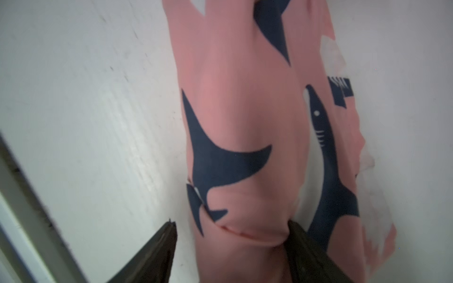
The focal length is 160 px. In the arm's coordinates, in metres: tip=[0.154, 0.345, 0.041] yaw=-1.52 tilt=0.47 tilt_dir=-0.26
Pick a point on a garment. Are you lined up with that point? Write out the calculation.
Garment: at (247, 52)
Going straight down, the gripper lands at: (221, 208)
Gap right in the picture ≈ 0.006 m
Gap up in the picture ≈ 0.089 m
Picture right, in the arm's axes = (cos(yaw), sin(yaw)) = (cos(-1.52), sin(-1.52)) = (0.051, -0.999)
Picture up, in the arm's axes = (-sin(yaw), cos(yaw)) = (0.999, 0.051)
Move = gap right × picture right + gap up × picture up = 0.006 × (0.051, -0.999) + 0.089 × (0.999, 0.051) = (0.089, -0.001) m
New position = tip + move = (0.154, 0.345) + (0.089, -0.001) = (0.243, 0.344) m
Length of the move = √(0.089² + (-0.001)²) = 0.089 m
Lined up (within 0.02 m)? 0.089 ≥ 0.02, so no
